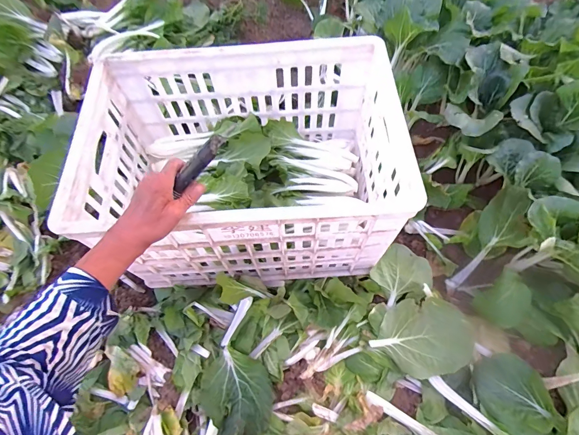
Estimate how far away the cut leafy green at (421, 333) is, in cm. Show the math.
Endpoints: (369, 341), (474, 341)
True span ≈ 20.1 cm
Span in pixels = 474 - 369 = 105 px
Focal length ≈ 330 px
Distance from the camera = focal length × true span / span in pixels = 330 × 20.1 / 105 = 63.2 cm
